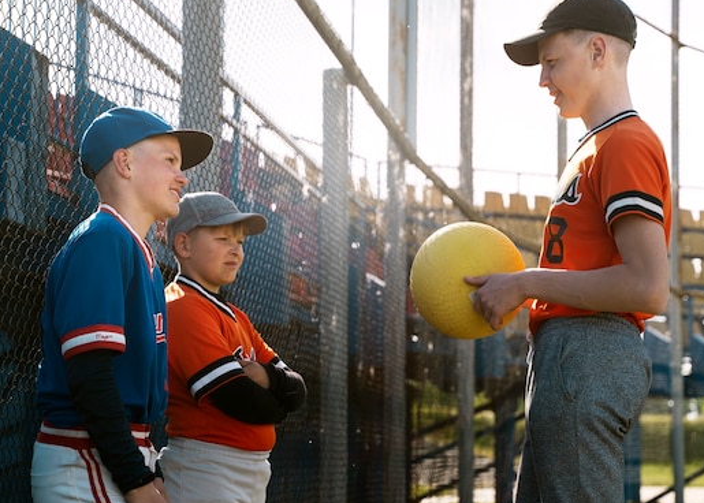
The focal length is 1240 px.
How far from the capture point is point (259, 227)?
11.1 ft

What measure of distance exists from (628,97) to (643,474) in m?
12.2

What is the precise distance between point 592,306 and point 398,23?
3.62 meters

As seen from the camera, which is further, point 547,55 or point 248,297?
point 248,297

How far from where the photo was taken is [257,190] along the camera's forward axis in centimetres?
400

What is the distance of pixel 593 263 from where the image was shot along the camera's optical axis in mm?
2947

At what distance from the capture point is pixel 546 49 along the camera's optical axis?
10.4ft

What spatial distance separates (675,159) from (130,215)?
11.1 meters

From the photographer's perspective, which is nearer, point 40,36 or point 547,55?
point 40,36

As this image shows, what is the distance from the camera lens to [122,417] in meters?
2.25

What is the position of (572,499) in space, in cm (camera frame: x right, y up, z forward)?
(51, -57, 284)

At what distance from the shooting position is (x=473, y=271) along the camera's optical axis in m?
3.15

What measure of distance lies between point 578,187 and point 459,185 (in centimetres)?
421

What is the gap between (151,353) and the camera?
2438mm

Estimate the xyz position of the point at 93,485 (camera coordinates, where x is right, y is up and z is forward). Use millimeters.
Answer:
(-472, -428, 2263)

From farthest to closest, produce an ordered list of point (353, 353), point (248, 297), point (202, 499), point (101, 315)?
point (353, 353) > point (248, 297) > point (202, 499) > point (101, 315)

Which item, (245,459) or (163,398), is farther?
(245,459)

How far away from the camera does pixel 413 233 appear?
6.71 m

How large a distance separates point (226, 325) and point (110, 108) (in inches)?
24.6

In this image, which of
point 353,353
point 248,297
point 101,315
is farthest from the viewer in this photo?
point 353,353

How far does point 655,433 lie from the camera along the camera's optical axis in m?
14.6

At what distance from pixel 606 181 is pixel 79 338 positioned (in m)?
1.28

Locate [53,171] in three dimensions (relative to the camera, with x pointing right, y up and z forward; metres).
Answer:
(-0.64, 0.17, 2.67)
